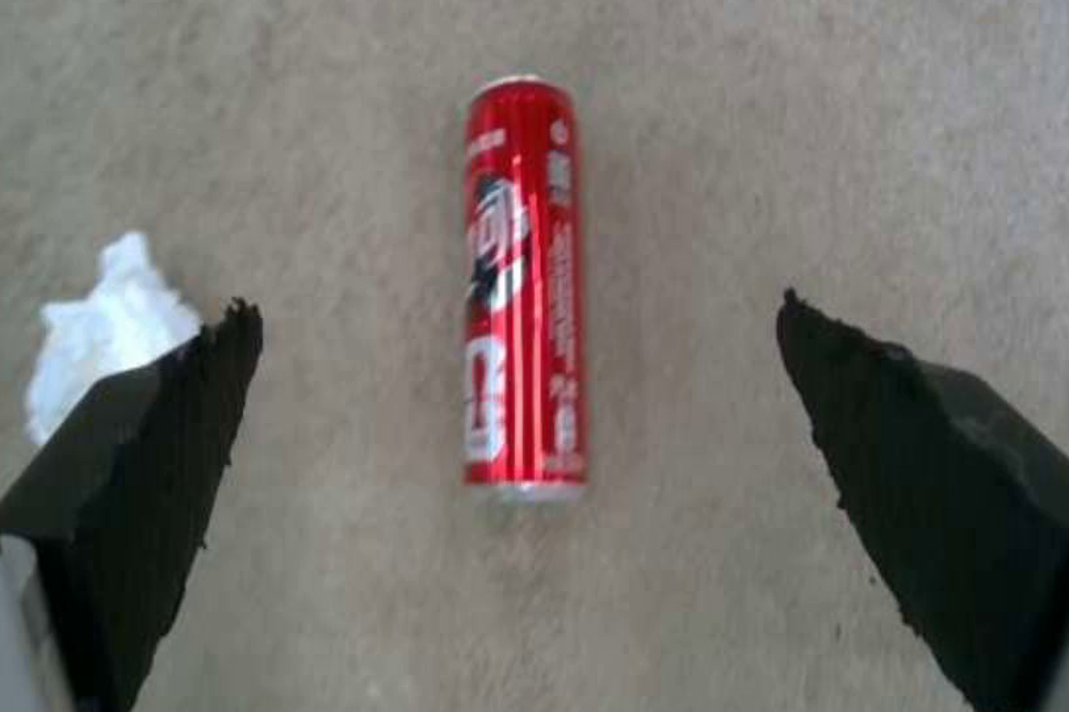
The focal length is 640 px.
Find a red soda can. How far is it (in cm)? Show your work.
Position in the image: (520, 283)
Edges: (469, 284), (581, 284)
Span in pixels = 581 - 469 = 112 px
True span ~ 5.1 cm
Depth = focal length * true span / span in pixels = 640 * 5.1 / 112 = 29.1 cm
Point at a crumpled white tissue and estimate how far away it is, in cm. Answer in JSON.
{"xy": [110, 321], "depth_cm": 33.4}
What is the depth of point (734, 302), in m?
0.315
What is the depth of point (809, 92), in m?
0.305
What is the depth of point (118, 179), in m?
0.372
